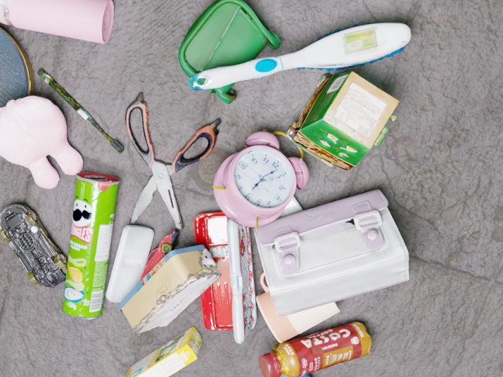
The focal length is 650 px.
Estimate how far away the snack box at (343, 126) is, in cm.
91.1
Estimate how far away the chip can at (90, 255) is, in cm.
106.0
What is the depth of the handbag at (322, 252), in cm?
95.1
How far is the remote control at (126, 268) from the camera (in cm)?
107.1
